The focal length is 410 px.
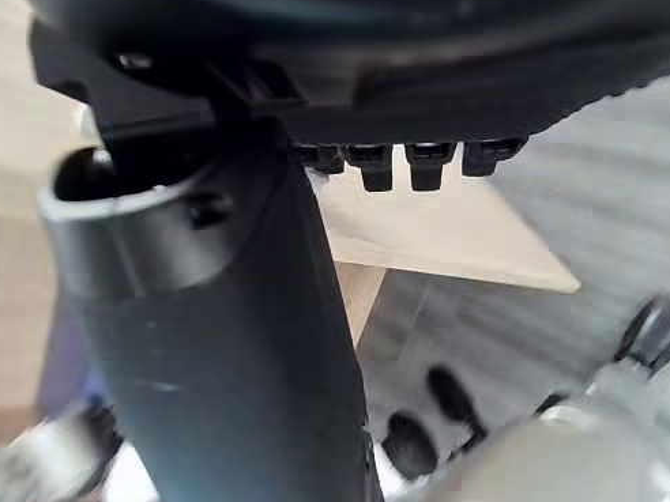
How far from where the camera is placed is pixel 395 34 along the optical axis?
0.041 m

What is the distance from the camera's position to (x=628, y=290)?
23.79 inches

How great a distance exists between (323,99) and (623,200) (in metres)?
0.743

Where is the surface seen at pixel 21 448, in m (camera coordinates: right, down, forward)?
(-0.233, 0.148, 0.329)

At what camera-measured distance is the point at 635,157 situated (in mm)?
617

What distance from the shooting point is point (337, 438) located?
6.5 cm

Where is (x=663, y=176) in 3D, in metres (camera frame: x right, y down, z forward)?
(0.516, -0.118, 0.589)

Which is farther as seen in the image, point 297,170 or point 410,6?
point 297,170

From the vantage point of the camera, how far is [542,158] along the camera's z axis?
71.3cm

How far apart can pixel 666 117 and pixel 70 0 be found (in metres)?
0.803

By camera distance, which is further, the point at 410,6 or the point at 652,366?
the point at 652,366

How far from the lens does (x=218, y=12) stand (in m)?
0.040

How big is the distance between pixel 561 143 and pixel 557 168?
0.146ft

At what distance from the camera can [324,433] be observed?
63 mm

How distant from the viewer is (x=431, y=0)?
3.7 cm

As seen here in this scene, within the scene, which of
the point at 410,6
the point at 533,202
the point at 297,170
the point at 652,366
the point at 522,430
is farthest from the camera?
the point at 533,202

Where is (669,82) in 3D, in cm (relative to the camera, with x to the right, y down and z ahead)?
(53.2, -27.0, 59.7)

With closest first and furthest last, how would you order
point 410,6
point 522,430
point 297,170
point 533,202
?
point 410,6 < point 297,170 < point 522,430 < point 533,202

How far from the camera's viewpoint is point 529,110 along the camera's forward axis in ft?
0.173

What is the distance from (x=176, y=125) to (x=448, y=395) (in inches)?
30.57

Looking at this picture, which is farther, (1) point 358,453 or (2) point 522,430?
(2) point 522,430
